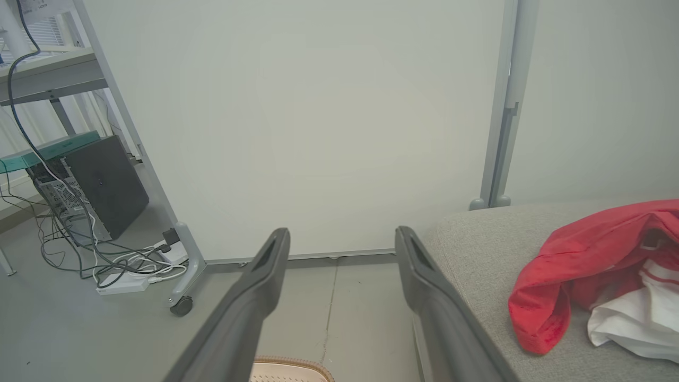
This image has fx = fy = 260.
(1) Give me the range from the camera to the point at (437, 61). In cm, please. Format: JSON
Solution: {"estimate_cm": 60.4}
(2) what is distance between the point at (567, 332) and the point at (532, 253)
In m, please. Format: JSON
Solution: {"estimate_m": 0.129}
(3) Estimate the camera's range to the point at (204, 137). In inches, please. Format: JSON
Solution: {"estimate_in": 28.2}
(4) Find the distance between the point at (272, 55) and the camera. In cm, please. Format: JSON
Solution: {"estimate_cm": 60.9}
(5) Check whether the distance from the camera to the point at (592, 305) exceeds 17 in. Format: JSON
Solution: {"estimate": false}
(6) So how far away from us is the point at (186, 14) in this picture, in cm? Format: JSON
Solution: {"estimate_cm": 57.2}
